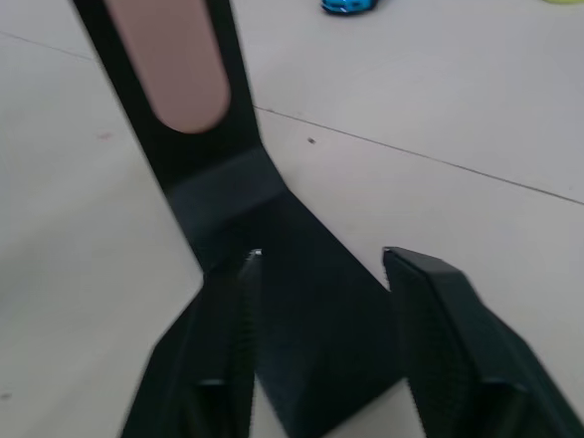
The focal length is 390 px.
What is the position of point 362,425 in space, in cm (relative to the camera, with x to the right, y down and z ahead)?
(2.0, 5.9, 11.1)

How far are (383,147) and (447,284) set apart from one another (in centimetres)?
13.1

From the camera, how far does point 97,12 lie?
0.358 ft

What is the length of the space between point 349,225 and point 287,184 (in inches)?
1.52

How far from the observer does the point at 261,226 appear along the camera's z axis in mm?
163

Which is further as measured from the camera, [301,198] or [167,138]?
[301,198]

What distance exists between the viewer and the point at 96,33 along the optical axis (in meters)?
0.112

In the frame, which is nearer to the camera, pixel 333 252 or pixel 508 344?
pixel 508 344

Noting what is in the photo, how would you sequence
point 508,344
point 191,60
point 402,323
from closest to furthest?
point 508,344 → point 402,323 → point 191,60

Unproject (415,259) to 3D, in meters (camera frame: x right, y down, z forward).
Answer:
(0.027, 0.009, 0.086)

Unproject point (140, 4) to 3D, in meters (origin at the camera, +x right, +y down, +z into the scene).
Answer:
(-0.045, -0.064, 0.113)

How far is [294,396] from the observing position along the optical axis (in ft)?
0.384

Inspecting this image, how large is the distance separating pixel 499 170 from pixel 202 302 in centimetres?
15.5

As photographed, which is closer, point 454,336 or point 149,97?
point 454,336

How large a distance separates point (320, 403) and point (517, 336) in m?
0.069

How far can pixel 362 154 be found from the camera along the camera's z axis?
0.192 meters

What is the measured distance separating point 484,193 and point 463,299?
0.114m

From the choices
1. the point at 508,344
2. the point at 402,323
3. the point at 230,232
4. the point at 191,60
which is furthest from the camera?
the point at 230,232

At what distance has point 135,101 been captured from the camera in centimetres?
13.2

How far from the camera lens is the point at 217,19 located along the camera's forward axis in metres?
0.127

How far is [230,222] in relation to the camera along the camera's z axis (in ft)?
0.544

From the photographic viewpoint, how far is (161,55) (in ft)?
0.412

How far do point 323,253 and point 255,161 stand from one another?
0.175 ft
